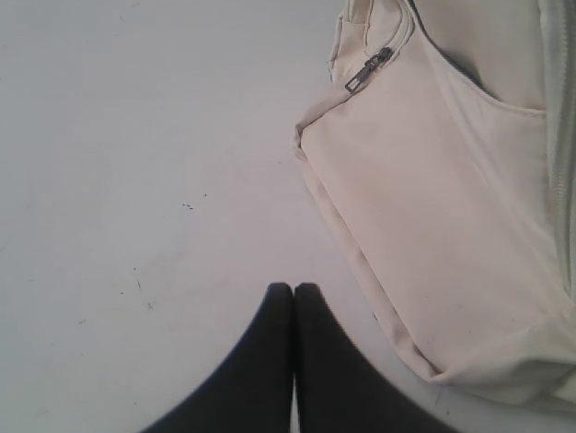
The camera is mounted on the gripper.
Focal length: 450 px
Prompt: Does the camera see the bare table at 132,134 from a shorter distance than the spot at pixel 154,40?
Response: Yes

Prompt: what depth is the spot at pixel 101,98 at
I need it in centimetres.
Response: 40.4 cm

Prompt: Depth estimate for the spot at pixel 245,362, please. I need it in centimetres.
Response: 8.0 cm

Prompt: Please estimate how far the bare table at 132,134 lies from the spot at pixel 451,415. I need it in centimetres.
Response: 30.0 cm

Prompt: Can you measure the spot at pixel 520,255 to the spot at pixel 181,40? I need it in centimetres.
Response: 41.6 cm

